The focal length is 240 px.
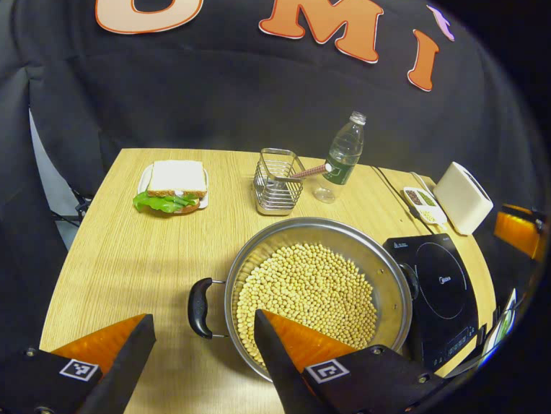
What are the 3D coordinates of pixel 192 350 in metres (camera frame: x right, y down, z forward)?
(-0.084, 0.200, 0.217)

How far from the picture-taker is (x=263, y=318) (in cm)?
13.1

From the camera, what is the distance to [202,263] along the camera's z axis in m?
0.325

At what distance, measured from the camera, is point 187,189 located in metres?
0.376

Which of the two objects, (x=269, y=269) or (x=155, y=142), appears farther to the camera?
(x=155, y=142)

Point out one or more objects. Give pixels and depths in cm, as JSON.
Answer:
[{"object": "pot", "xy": [313, 295], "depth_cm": 32.2}, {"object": "wooden table", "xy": [122, 263], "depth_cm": 27.8}]

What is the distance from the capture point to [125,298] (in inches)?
9.44

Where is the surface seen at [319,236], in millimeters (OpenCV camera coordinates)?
(73, 53, 368)

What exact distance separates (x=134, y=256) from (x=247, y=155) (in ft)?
1.366

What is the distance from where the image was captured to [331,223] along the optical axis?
1.189ft

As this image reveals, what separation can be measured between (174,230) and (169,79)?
0.441 metres

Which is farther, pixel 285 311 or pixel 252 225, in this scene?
pixel 252 225

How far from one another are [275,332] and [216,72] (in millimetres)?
614

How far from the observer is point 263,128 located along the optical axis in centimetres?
63.2

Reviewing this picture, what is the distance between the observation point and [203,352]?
0.720ft

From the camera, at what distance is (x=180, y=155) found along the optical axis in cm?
54.2

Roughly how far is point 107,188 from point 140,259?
22.3 cm

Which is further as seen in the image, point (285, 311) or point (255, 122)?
point (255, 122)
